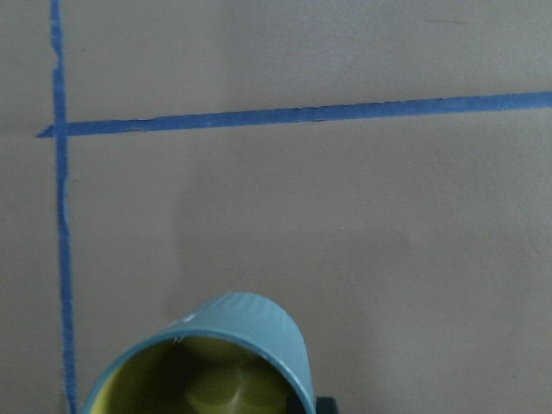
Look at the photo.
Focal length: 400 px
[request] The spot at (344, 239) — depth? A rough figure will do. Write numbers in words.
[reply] twenty-seven centimetres
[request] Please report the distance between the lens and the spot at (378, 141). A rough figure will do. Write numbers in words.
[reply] twenty-seven centimetres
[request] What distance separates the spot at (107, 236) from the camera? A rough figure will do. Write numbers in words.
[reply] twenty-nine centimetres
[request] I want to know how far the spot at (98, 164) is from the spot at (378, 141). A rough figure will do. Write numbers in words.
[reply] twenty centimetres
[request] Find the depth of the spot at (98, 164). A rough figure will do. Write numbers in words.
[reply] twenty-nine centimetres
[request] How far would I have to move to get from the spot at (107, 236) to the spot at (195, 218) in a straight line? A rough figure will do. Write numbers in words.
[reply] seven centimetres
